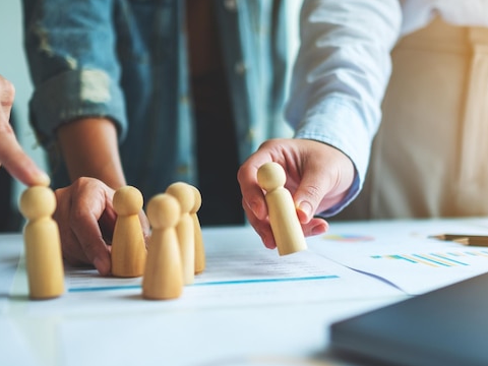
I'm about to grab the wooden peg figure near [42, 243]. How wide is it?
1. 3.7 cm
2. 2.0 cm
2

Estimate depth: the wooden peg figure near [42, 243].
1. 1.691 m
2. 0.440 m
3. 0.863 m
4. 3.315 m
2

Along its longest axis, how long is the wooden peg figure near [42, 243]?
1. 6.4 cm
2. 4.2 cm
1

